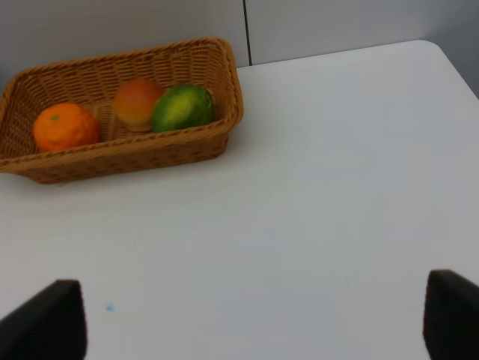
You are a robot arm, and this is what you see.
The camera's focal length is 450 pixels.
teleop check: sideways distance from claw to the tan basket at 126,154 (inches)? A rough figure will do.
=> left 5 in
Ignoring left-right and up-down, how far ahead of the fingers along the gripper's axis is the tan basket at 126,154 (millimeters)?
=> roughly 359 mm
